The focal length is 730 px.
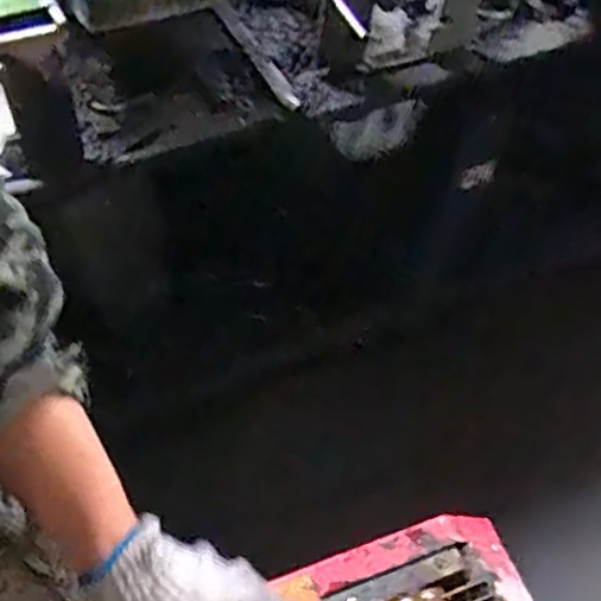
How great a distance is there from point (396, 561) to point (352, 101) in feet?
2.374

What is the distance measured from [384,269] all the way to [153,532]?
1.158 m

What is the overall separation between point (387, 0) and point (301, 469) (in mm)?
1078

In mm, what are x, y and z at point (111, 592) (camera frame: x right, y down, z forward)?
(-101, 155, 362)

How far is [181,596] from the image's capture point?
366 millimetres

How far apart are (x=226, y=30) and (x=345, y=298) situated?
1.983 feet

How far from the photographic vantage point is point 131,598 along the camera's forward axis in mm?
359

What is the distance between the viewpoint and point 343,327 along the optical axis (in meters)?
1.612

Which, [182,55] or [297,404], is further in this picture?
[297,404]

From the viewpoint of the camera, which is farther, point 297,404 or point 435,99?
point 297,404

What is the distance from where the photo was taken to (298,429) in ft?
5.697

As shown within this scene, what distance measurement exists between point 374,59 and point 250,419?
0.934 m

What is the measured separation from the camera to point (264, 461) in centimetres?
177.8

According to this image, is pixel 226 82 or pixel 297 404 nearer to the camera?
pixel 226 82

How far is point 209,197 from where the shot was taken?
1582 millimetres

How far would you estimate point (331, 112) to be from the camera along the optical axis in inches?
43.66

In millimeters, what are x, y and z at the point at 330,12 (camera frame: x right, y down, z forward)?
(43, -388, 1132)

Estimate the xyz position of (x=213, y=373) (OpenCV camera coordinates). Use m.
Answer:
(-0.211, 0.186, 1.749)

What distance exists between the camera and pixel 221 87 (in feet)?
3.661

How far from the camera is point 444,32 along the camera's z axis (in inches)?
46.54

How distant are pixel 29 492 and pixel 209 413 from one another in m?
1.418
